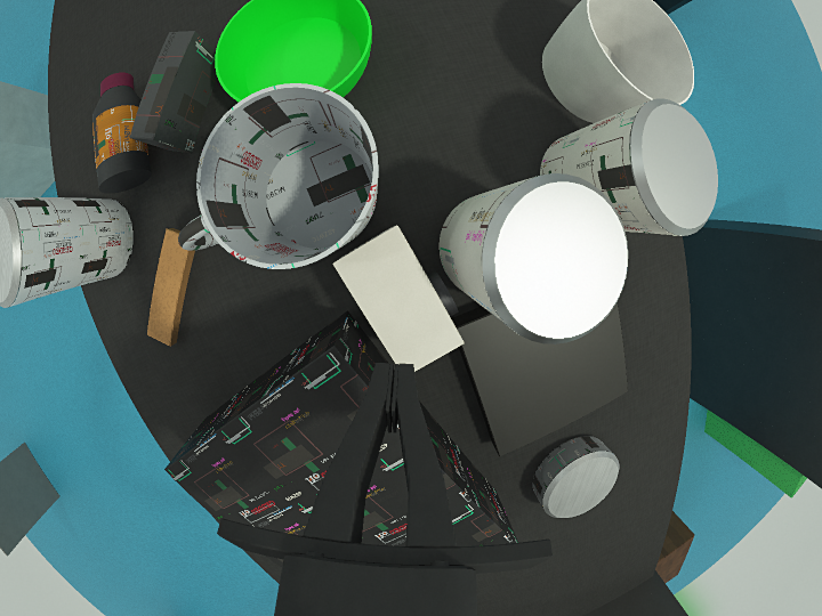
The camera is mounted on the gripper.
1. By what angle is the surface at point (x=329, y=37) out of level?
0°
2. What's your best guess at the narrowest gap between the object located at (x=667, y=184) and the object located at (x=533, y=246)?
2 cm
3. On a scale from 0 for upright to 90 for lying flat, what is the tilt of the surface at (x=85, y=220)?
0°
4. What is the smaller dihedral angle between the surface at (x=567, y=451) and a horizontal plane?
90°
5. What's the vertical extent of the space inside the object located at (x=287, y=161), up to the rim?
9 cm
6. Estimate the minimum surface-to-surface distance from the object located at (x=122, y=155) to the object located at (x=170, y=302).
5 cm
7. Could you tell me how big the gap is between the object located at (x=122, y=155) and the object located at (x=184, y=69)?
1 cm
